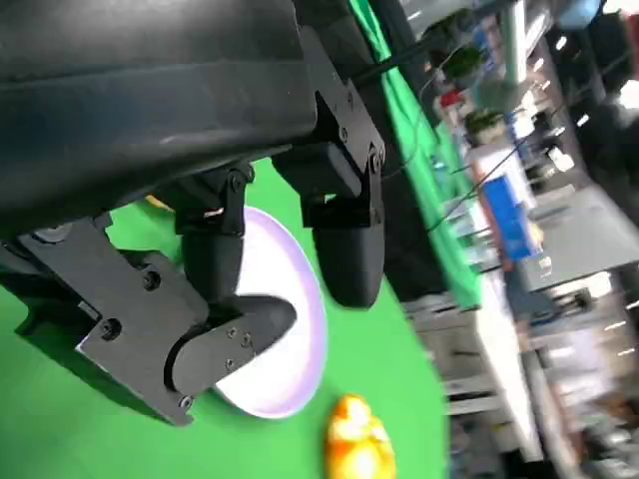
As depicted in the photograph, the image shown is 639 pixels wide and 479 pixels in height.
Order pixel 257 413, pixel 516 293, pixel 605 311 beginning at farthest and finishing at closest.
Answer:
1. pixel 605 311
2. pixel 516 293
3. pixel 257 413

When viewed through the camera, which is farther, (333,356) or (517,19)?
(517,19)

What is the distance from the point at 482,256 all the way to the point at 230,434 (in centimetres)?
94.3

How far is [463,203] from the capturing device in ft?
3.450

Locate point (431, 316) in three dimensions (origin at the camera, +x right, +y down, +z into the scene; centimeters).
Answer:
(30.9, 22.1, 113.9)

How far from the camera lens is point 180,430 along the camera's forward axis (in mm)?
273

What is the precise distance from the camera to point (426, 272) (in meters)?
1.057

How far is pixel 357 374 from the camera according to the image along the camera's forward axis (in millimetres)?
515

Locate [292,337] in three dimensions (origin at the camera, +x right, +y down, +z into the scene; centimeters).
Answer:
(-3.4, 10.2, 41.4)

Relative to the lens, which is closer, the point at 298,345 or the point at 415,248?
the point at 298,345

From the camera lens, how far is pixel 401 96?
954 mm

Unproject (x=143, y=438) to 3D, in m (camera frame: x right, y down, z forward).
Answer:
(-0.116, 0.127, 0.250)

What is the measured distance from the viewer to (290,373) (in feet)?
1.269

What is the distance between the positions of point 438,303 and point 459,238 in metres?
0.196

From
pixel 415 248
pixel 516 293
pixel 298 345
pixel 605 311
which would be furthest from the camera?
pixel 605 311

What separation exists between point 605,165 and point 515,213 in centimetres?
502.8

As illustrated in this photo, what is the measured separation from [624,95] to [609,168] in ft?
2.841

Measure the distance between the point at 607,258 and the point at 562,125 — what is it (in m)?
4.628

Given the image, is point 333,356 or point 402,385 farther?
point 402,385

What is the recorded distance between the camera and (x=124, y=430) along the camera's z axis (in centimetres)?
24.2

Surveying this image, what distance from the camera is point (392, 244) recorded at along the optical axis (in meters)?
1.031

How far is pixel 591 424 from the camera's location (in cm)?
225.2

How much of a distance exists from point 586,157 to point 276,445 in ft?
19.233
